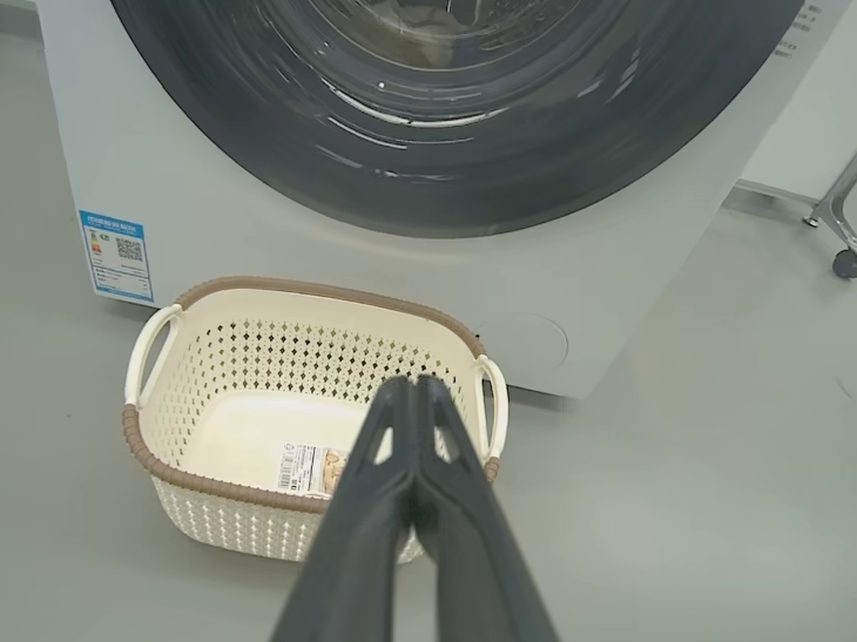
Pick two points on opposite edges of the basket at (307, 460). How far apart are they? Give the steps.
Real span ≈ 23.9 cm
Edge pixels: (292, 559), (334, 288)
Apparent span = √((334 − 292)² + (559 − 288)²) = 274 px
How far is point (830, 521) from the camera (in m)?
0.64
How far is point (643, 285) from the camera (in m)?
0.54
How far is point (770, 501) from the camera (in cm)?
64.4
